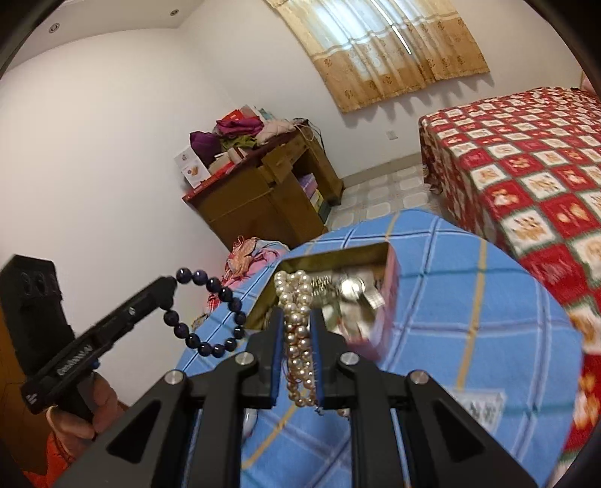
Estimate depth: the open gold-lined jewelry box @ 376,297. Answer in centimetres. It's about 23 cm away.
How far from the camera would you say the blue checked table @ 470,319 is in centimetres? Roughly 18 cm.
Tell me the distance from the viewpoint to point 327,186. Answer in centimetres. It's 196 cm away.
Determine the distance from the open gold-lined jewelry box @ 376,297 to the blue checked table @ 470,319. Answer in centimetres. approx 11 cm
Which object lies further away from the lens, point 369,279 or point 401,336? Point 369,279 is deeper.
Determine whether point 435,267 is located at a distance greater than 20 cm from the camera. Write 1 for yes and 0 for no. 1
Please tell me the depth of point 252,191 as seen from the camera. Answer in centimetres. 123 cm from the camera.
